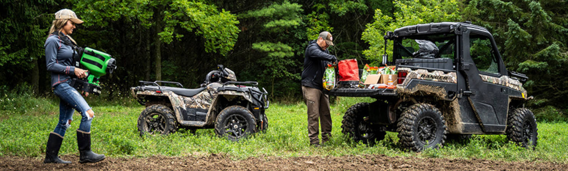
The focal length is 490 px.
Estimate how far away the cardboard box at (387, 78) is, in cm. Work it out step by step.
Edge pixels: (379, 79), (397, 80)
Physical span ≈ 24.4 cm
Span in pixels = sqrt((397 - 379)^2 + (80 - 79)^2) = 18 px
Depth = focal length * physical span / span in pixels = 490 * 24.4 / 18 = 664.2 cm
